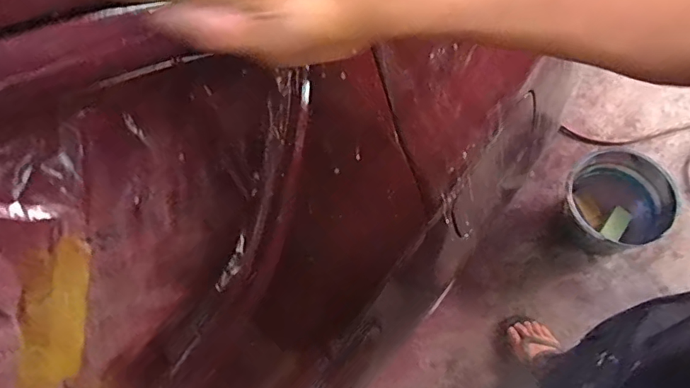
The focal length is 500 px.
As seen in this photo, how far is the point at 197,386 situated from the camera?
4.535 ft

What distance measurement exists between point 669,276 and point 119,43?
145.3 cm

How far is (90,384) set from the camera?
34.6 centimetres

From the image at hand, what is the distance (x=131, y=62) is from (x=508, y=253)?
1.27 metres

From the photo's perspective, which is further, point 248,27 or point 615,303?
point 615,303

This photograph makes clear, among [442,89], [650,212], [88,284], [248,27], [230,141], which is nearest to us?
[248,27]

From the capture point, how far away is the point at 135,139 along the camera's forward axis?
29.4cm

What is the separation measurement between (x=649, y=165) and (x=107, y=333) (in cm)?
126.3

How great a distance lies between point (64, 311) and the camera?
310 mm

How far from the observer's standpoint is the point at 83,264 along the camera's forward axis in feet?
1.00

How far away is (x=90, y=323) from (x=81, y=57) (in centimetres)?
16.9

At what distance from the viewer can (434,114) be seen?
47.4cm

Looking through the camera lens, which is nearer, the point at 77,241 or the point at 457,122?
the point at 77,241

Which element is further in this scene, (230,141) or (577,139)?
(577,139)

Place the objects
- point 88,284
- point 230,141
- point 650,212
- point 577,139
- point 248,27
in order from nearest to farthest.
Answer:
point 248,27 → point 88,284 → point 230,141 → point 650,212 → point 577,139

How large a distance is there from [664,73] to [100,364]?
1.312 ft

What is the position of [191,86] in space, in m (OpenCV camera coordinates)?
(-0.092, -0.066, 0.306)

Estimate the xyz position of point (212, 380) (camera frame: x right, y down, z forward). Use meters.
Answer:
(-0.346, 0.491, 1.385)

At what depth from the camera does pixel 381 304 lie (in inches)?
55.64

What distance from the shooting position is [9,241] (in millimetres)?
271

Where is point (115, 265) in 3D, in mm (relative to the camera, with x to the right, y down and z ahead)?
(-141, 43, 321)

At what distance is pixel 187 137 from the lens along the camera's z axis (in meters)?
0.32

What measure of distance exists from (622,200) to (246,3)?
1276mm
